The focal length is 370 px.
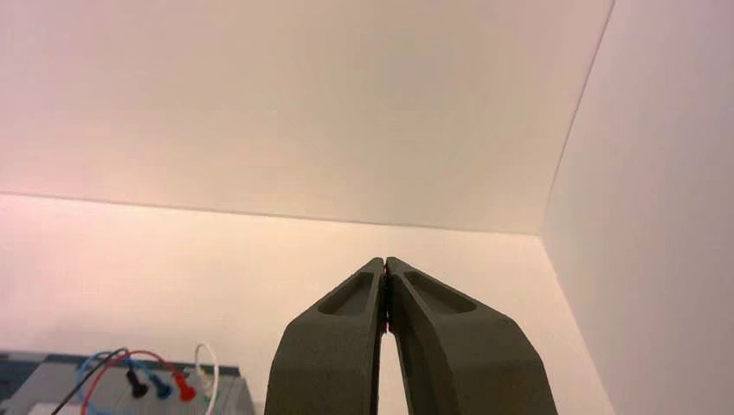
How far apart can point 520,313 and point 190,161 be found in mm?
595

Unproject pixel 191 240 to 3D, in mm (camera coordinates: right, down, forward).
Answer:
(-299, 55, 648)

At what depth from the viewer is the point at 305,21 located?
51.5 centimetres

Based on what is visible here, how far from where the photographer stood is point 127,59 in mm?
561

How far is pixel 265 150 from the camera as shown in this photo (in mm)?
627

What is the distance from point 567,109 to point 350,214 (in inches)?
15.48

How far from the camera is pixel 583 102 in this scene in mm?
547

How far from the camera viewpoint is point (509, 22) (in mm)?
503

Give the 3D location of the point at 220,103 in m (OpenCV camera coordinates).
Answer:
(-0.226, -0.171, 0.588)

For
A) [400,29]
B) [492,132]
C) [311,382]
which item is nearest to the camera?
[311,382]

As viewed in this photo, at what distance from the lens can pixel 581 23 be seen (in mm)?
500

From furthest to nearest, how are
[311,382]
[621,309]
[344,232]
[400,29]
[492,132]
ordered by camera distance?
[344,232] → [492,132] → [400,29] → [621,309] → [311,382]

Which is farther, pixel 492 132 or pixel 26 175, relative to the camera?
pixel 26 175

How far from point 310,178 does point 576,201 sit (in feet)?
1.404

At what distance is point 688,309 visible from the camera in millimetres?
348

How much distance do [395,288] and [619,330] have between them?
45.5 cm

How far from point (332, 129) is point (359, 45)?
0.441 feet

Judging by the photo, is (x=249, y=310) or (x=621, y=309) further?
(x=249, y=310)

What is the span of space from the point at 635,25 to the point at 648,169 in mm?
183

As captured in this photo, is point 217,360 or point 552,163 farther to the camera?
point 552,163

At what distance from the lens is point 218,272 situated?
1.933 ft

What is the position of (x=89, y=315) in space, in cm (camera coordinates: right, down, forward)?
(-38.6, 15.1, 51.9)

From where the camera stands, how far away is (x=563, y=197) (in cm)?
59.0
